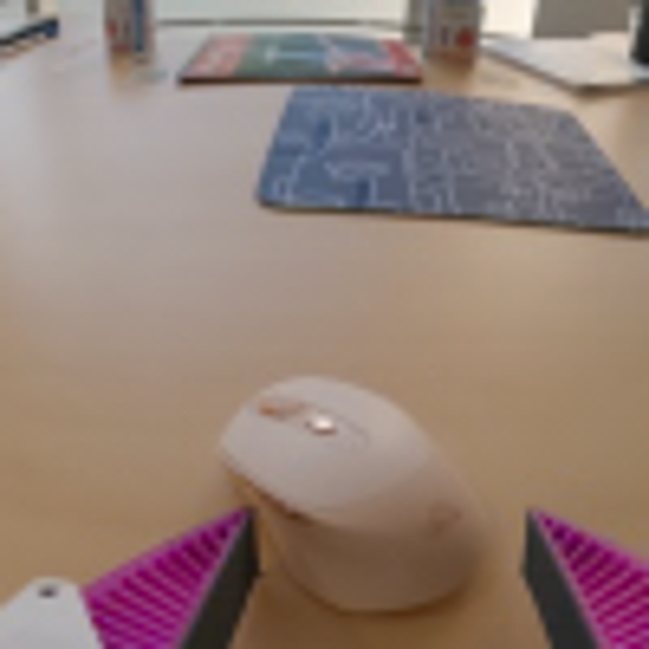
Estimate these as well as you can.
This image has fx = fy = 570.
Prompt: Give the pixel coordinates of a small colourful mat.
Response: x=295, y=55

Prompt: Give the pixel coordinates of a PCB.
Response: I can't see the PCB here.

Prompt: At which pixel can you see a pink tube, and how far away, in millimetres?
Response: The camera can't see the pink tube from here.

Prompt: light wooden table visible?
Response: Yes.

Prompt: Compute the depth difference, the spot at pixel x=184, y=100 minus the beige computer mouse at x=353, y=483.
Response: 361 millimeters.

